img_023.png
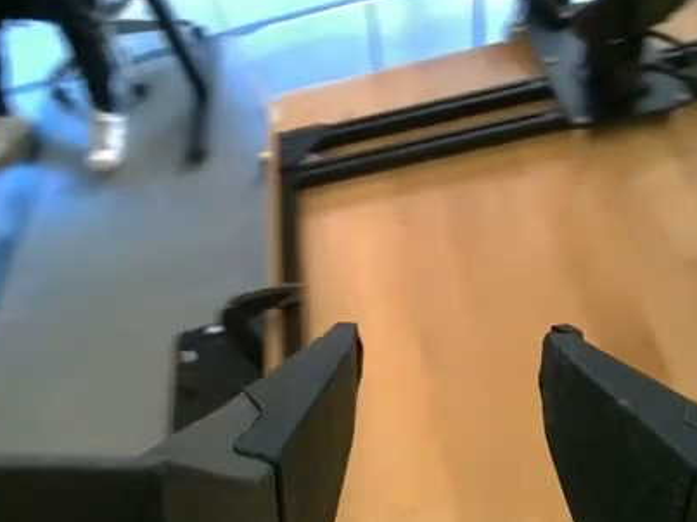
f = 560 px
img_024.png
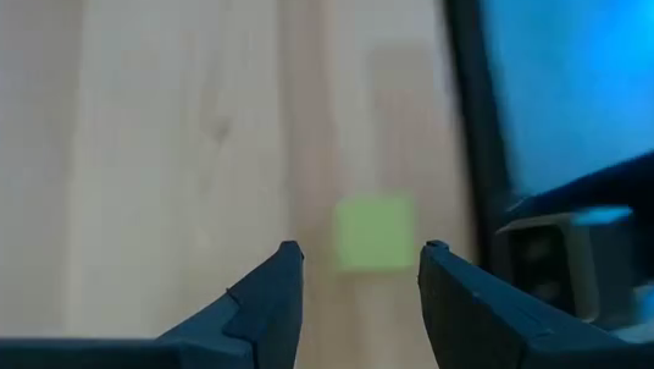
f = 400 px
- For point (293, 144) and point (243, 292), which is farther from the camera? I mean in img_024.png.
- Point (293, 144)
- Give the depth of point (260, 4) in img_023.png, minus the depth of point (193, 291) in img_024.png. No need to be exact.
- 2.4 meters
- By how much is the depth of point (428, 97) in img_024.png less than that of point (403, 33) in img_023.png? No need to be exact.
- 1.9 meters
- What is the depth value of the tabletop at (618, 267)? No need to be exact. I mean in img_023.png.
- 0.5 meters
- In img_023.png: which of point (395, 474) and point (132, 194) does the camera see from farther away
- Point (132, 194)
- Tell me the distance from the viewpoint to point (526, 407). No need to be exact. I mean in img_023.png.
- 0.4 meters
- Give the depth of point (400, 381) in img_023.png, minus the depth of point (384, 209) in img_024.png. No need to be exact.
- 0.3 meters
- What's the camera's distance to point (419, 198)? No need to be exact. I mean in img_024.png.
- 0.2 meters
